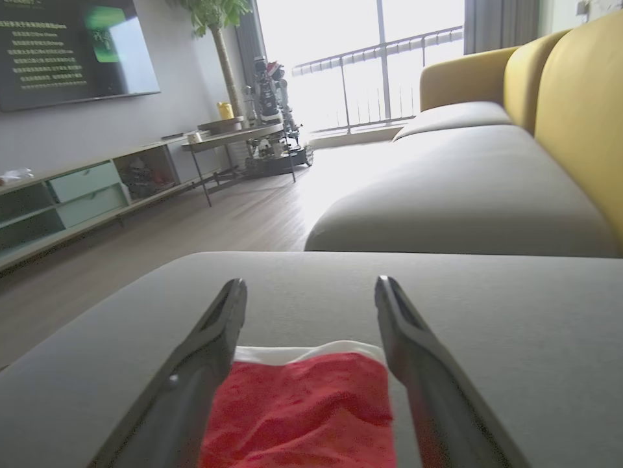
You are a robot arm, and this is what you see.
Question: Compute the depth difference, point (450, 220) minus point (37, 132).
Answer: -1.22 m

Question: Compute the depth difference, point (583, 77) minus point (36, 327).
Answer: -0.50 m

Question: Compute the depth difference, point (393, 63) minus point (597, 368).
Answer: 2.55 m

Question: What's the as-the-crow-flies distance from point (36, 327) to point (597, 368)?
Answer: 1.65 m

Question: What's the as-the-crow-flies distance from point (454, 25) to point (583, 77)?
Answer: 2.25 m

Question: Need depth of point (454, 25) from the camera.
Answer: 2.49 m

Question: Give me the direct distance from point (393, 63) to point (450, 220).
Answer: 2.67 m

